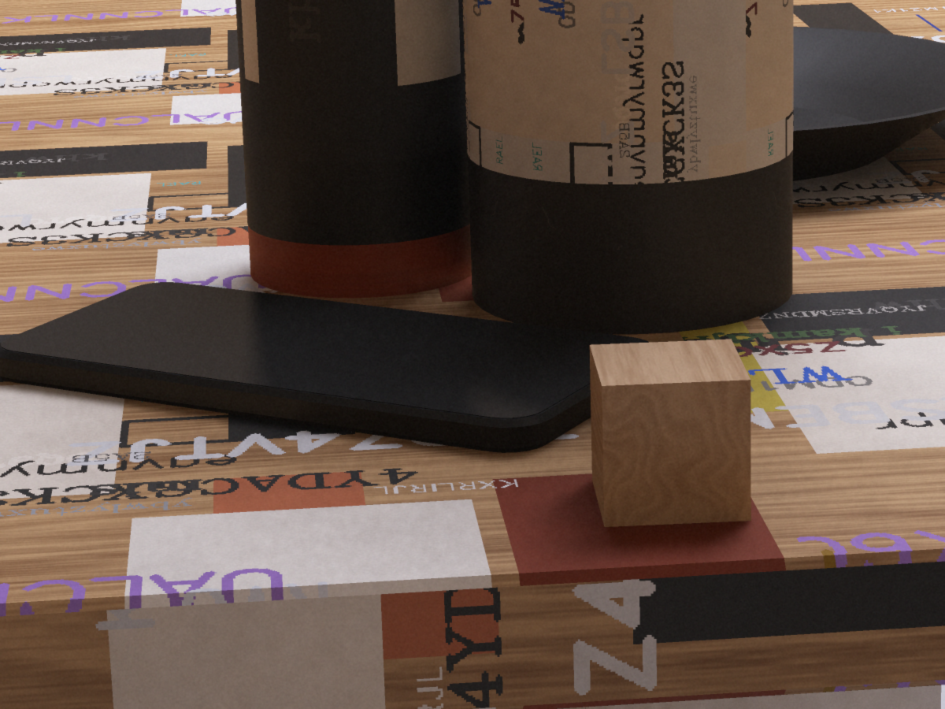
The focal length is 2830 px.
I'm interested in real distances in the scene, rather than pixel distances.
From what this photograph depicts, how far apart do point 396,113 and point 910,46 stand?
29.2 centimetres

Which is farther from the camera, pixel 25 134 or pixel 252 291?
pixel 25 134

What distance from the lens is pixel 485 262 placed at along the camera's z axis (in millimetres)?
758

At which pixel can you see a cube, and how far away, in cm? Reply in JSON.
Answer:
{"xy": [670, 432], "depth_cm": 59.0}

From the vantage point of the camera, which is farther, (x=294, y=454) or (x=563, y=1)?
(x=563, y=1)

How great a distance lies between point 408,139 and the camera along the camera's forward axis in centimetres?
77.1

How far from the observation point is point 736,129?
73.0cm

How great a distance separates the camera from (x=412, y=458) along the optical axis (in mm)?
644

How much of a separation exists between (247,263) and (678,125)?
0.515 feet

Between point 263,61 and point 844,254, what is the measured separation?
175mm

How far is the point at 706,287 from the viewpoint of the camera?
0.737 metres

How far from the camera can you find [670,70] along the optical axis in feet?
2.356

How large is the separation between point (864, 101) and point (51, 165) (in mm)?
281

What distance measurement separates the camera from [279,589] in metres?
0.567

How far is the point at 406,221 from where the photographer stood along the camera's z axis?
0.777 metres

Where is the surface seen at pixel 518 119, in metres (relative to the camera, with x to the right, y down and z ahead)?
(0.012, -0.061, 0.733)

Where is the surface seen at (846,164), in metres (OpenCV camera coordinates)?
(0.119, -0.061, 0.903)

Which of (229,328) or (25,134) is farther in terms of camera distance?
(25,134)
